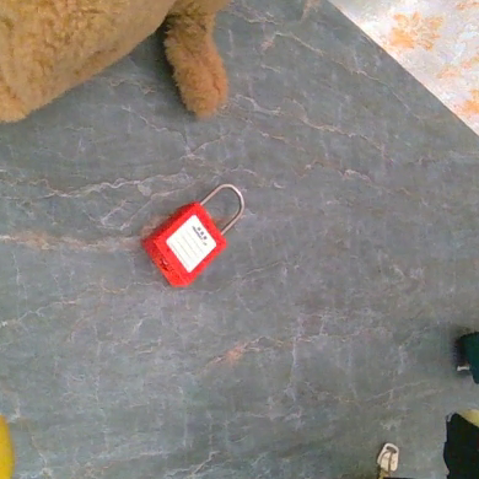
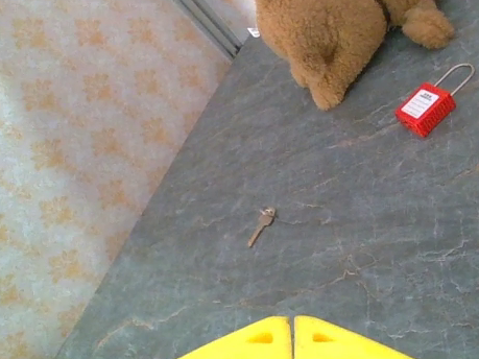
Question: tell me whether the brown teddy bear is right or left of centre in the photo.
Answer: right

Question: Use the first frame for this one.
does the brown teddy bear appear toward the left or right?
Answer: left

